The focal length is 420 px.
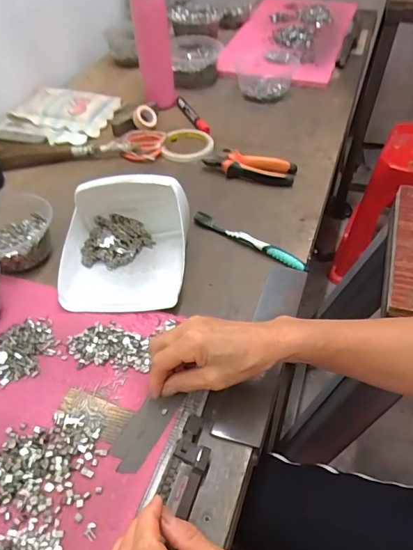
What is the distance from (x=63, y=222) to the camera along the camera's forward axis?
2.136 ft

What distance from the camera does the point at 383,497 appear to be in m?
0.47

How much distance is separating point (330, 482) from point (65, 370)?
0.34 metres

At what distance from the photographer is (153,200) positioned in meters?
0.61

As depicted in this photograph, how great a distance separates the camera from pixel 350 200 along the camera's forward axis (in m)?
1.74

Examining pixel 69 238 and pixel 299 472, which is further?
pixel 69 238

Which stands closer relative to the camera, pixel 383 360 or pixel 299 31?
pixel 383 360

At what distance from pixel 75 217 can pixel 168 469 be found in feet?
1.16

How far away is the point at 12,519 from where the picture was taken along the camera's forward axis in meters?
0.34

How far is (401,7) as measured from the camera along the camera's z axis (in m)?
1.27

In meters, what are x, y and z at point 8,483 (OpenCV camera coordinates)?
(-0.173, 0.183, 0.355)

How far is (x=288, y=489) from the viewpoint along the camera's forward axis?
48.7 centimetres

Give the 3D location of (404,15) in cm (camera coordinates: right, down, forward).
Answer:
(57.9, -74.5, 130.9)

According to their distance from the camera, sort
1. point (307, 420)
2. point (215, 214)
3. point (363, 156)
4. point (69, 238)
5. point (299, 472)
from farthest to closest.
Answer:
point (363, 156) > point (307, 420) > point (215, 214) > point (69, 238) > point (299, 472)

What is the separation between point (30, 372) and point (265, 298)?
276 millimetres

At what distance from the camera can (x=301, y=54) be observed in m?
1.06

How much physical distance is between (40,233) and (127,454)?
1.036ft

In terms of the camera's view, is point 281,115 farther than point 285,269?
Yes

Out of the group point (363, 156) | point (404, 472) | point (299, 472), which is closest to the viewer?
point (299, 472)

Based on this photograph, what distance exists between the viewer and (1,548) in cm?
32.0

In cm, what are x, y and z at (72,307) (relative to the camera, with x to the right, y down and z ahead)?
(-15.8, 4.1, 50.5)

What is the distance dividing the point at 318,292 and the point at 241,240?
0.91 metres
